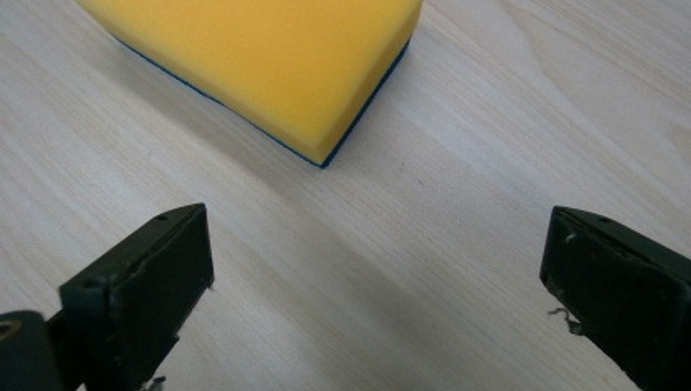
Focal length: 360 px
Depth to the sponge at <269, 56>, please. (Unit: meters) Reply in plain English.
The sponge at <269, 56> lies at roughly 0.116 m from the camera.
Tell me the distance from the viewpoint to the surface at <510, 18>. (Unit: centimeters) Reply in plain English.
From the viewpoint of this photo, the surface at <510, 18> is 15.4 cm away.
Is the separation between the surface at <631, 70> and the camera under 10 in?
Yes.
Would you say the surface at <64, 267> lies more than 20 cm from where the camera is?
No.
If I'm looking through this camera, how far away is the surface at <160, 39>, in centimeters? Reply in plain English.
In camera coordinates, the surface at <160, 39> has a depth of 11.9 cm.
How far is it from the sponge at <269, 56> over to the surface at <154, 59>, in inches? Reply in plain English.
The distance separating the sponge at <269, 56> and the surface at <154, 59> is roughly 2.0 in.
